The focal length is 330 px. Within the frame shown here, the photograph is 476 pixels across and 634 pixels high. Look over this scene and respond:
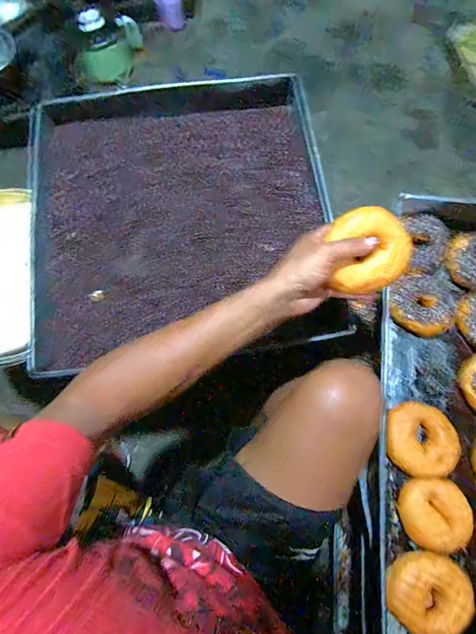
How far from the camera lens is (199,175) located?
0.567 meters

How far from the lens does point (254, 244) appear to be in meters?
0.531

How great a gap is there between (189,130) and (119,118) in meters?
0.123

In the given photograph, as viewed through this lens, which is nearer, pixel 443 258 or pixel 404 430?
pixel 404 430

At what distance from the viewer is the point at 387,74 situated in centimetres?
116.9

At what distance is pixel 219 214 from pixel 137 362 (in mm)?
309

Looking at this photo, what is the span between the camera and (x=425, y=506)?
0.453 metres

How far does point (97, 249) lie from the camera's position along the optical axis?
524 millimetres

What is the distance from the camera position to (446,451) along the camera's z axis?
1.556 ft

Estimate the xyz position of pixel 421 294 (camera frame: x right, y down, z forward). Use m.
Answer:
(0.296, -0.037, 0.527)

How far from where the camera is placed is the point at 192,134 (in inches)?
23.27

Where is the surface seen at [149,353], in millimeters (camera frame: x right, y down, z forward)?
(-95, 39, 348)

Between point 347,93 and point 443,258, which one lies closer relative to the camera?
point 443,258

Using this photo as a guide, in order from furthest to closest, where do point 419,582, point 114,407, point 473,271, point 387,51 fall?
point 387,51 > point 473,271 > point 419,582 > point 114,407

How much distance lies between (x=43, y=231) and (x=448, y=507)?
28.11 inches

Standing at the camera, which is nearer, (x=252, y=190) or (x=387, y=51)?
(x=252, y=190)

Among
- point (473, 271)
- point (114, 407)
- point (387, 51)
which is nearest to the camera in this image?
point (114, 407)

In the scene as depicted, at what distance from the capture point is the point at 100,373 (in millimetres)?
334

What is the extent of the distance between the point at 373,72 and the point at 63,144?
1159 mm

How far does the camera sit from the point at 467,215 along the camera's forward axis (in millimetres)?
538

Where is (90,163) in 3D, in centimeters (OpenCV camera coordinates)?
(-25.1, -26.0, 55.4)

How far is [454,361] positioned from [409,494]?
215 millimetres

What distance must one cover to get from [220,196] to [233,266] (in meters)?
0.130
